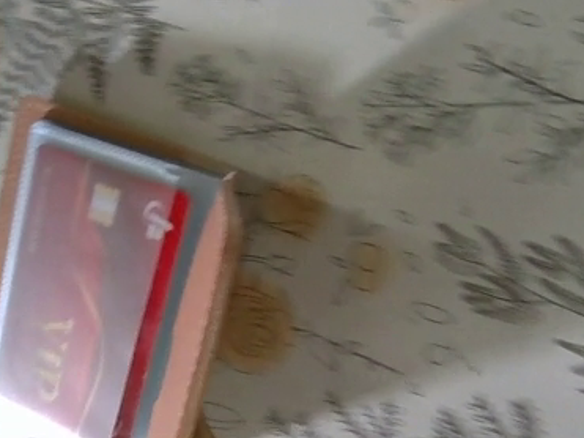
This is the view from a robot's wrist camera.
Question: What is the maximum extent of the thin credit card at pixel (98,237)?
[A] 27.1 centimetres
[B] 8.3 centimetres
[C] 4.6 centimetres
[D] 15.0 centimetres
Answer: [B] 8.3 centimetres

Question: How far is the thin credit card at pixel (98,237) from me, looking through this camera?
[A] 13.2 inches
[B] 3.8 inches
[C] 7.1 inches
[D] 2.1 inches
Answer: [C] 7.1 inches

